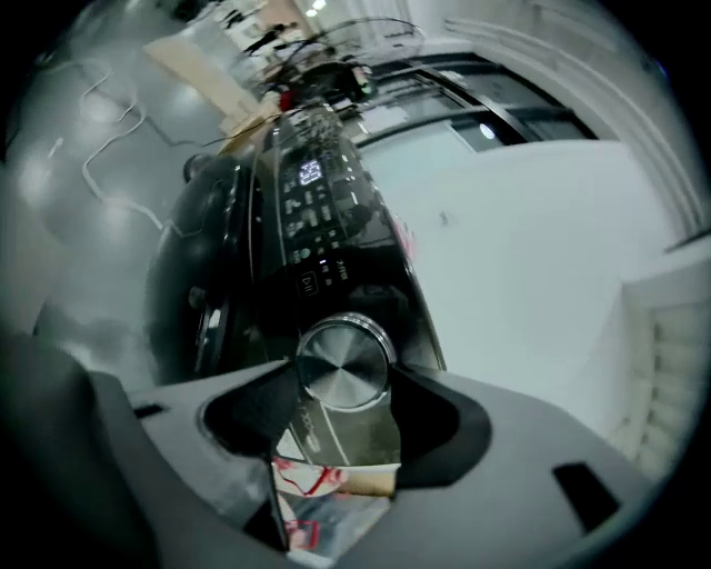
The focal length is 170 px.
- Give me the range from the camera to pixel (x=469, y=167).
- About 30.9 inches
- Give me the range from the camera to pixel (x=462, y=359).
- About 26.2 inches
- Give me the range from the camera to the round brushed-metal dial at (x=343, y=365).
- About 3.6 inches
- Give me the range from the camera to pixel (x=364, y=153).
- About 59.1 inches
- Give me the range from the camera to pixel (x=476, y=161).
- About 30.1 inches
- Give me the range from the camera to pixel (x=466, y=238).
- About 29.8 inches
